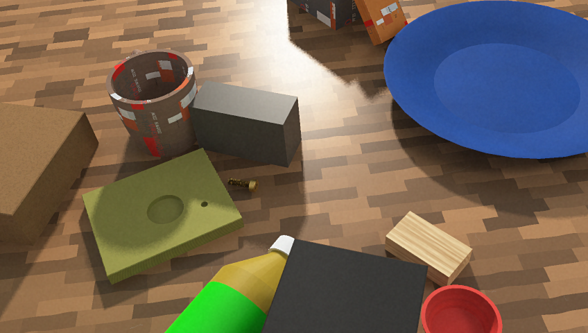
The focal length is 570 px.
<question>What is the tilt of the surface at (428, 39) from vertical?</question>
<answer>64°.</answer>
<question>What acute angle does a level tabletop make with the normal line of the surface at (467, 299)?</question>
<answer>21°.</answer>
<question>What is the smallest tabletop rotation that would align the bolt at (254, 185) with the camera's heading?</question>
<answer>69°.</answer>
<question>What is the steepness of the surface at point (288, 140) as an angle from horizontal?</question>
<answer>90°.</answer>
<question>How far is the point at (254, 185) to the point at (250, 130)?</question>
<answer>48 millimeters.</answer>
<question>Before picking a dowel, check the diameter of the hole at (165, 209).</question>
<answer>31 millimeters.</answer>
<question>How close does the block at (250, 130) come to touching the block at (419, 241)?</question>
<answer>119 millimeters.</answer>
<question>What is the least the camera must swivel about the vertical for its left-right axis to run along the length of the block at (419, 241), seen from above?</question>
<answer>43°.</answer>
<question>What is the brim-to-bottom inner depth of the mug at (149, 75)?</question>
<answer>63 millimeters.</answer>
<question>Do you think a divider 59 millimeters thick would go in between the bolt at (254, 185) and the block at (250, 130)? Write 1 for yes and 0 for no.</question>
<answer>0</answer>
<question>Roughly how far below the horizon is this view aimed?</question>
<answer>47°.</answer>
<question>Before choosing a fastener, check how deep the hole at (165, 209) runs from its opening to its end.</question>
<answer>5 millimeters.</answer>
